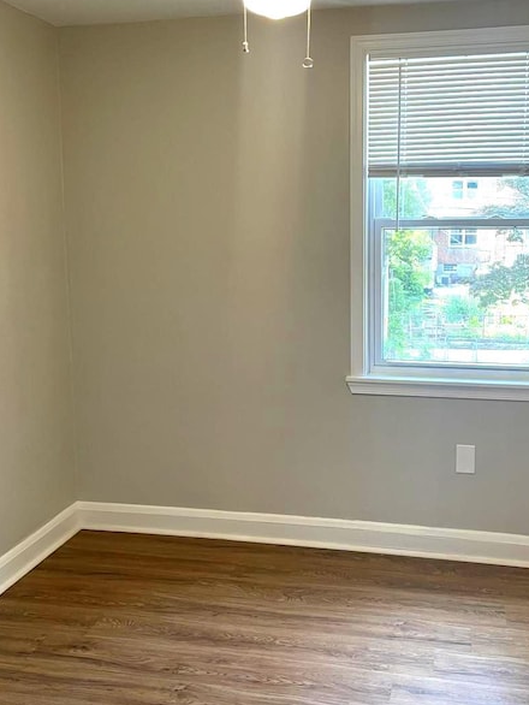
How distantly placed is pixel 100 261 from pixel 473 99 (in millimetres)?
1880

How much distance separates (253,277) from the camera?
3.48m

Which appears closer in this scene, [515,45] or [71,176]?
[515,45]

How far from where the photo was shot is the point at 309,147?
3.31 meters

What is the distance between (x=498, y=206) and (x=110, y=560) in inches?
93.9

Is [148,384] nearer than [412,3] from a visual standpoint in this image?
No

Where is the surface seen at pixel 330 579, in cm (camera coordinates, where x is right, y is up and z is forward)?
(29, -98, 329)

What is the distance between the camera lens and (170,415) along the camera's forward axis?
370cm

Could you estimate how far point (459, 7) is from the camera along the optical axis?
3085mm

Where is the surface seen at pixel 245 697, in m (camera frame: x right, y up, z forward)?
(-0.06, -1.13, 2.52)

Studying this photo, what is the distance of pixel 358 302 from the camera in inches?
133

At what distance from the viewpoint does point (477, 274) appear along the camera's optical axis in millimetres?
3307

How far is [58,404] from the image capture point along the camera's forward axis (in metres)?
3.68

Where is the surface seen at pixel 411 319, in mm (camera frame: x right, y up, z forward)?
(679, 153, 3425)

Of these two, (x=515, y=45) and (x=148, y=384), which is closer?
(x=515, y=45)

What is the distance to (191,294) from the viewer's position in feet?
11.7

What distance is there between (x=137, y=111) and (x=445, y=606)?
2564 mm

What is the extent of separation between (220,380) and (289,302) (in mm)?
513

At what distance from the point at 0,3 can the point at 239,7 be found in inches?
39.2

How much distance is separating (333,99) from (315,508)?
190 cm

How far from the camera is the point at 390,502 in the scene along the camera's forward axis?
11.5 feet
